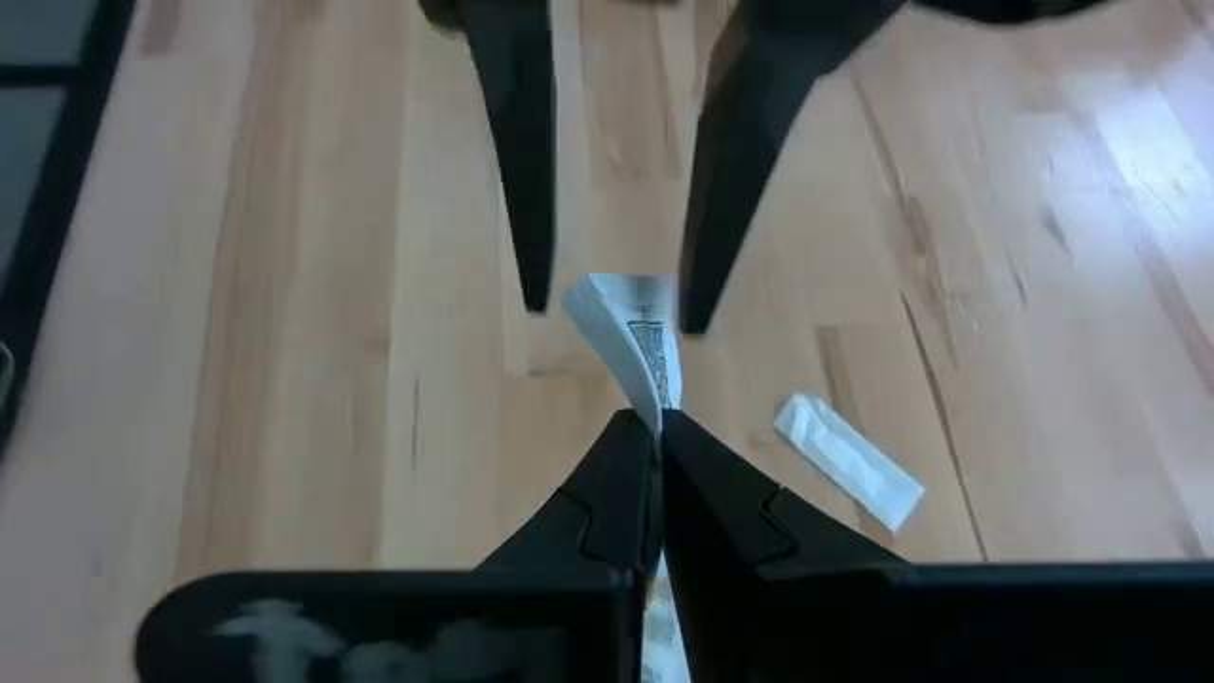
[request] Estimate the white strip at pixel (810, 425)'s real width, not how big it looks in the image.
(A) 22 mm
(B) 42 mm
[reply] A
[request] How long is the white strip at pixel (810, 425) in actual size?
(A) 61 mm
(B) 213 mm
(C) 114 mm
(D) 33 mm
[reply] A
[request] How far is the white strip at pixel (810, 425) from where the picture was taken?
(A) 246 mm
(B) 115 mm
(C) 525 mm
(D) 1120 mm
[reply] A
